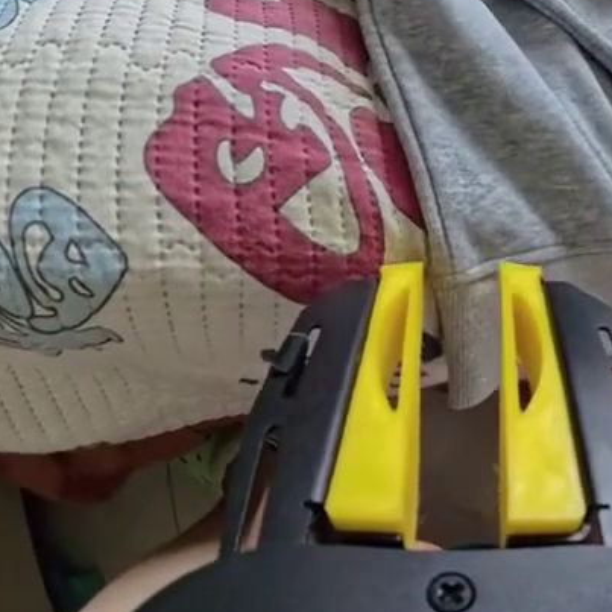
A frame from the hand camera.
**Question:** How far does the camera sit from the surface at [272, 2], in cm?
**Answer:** About 22.2 cm

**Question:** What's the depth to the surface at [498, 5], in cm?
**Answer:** About 25.4 cm

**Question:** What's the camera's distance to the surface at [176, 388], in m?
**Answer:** About 0.316 m

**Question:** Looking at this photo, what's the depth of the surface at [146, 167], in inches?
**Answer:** About 7.1 in

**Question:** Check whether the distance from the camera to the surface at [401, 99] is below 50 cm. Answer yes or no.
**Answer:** Yes

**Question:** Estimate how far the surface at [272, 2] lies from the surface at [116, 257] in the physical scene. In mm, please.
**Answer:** About 171 mm

